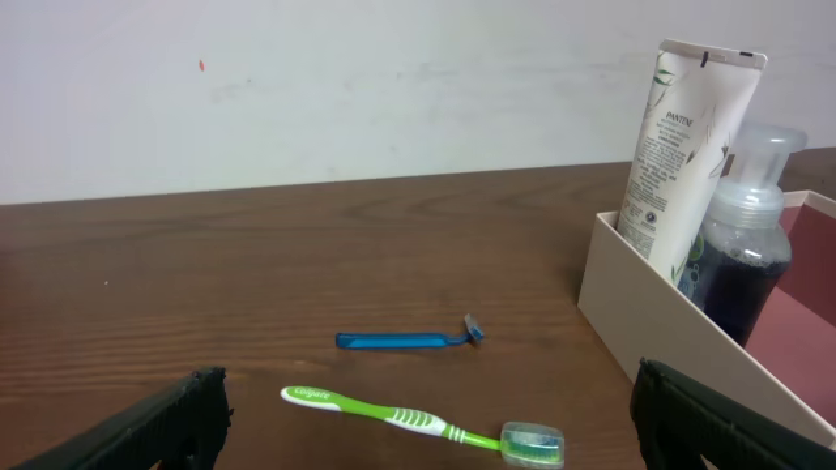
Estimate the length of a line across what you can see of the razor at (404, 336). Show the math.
True size ≈ 11.6 cm
Edges: (336, 344), (480, 328)
Size in pixels = √((480 − 336)² + (344 − 328)²) = 145 px
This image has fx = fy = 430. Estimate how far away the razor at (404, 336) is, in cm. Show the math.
Depth = focal length × true size / size in pixels = 430 × 11.6 / 145 = 34.4 cm
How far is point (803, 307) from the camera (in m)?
0.353
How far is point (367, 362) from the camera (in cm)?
32.3
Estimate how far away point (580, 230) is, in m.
0.477
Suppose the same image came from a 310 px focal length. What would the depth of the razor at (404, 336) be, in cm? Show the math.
Depth = focal length × true size / size in pixels = 310 × 11.6 / 145 = 24.8 cm
